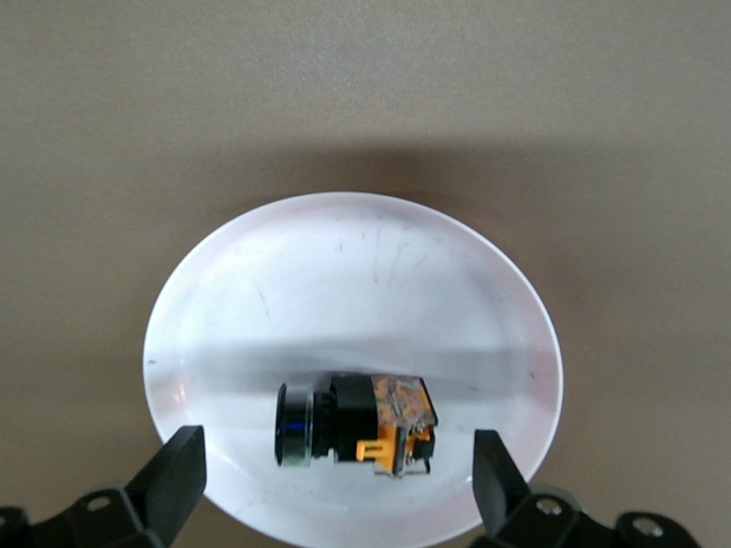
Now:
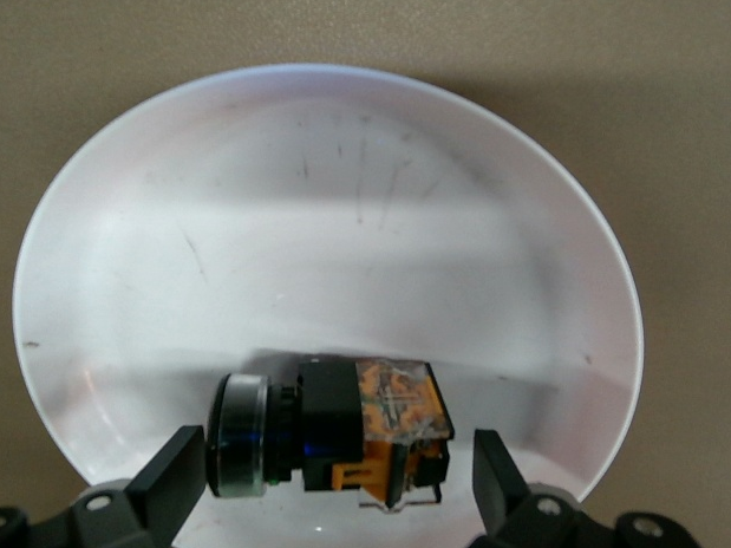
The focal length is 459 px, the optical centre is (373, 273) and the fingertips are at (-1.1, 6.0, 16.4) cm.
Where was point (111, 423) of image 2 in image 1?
[194, 418]
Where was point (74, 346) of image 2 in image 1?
[176, 363]
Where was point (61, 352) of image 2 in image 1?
[168, 367]
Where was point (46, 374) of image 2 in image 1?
[158, 381]
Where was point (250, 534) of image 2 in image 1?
[291, 506]
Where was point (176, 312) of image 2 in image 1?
[247, 340]
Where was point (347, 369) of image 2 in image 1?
[366, 381]
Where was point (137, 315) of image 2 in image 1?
[219, 342]
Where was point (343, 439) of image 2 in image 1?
[364, 426]
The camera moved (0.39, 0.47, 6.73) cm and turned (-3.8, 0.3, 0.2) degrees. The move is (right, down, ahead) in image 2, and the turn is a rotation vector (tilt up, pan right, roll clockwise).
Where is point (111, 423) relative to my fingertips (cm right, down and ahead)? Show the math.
Match in image 1: (194, 418)
Lens distortion: small
With the camera's turn undone = (194, 418) rotated by (3.8, -0.3, -0.2) degrees = (195, 386)
Parallax in x = 195 - 111 = 84 px
Pixels from centre = 195 - 373 = -178 px
Depth = (focal length × move right - pixels from centre × move ahead) / parallax = (459 × 0.39 - (-178) × 6.73) / 84 = (179.01 - (-1197.94)) / 84 = 1376.95 / 84 = 16.4 cm
Right of the camera = (x - centre x) × depth / focal length = (111 - 373) × 16.4 / 459 = -9.4 cm
Down from the camera = (y - centre y) × depth / focal length = (423 - 273) × 16.4 / 459 = 5.4 cm
From the fingertips = (right, down, depth) - fingertips = (-9.4, 5.4, 16.4) - (-1.1, 6.0, 16.4) = (-8.3, -0.6, 0.0) cm
Would the fingertips close on that exact spot? no
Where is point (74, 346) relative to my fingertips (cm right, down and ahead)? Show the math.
Match in image 1: (176, 363)
Lens distortion: small
With the camera's turn undone = (176, 363) rotated by (3.8, -0.3, -0.2) degrees = (176, 333)
Parallax in x = 176 - 74 = 102 px
Pixels from centre = 176 - 373 = -197 px
Depth = (focal length × move right - pixels from centre × move ahead) / parallax = (459 × 0.39 - (-197) × 6.73) / 102 = (179.01 - (-1325.81)) / 102 = 1504.82 / 102 = 14.8 cm
Right of the camera ≈ -9.8 cm
Down from the camera ≈ 2.4 cm
From the fingertips = (right, down, depth) - fingertips = (-9.8, 2.4, 14.8) - (-1.1, 6.0, 16.4) = (-8.7, -3.6, -1.6) cm
Would the fingertips close on that exact spot? no
